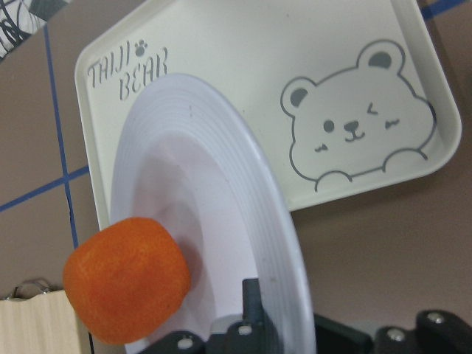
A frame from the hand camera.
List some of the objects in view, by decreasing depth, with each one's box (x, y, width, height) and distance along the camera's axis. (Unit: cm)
- white bear tray: [75, 0, 386, 227], 28.2 cm
- orange plush toy: [63, 218, 127, 126], 19.1 cm

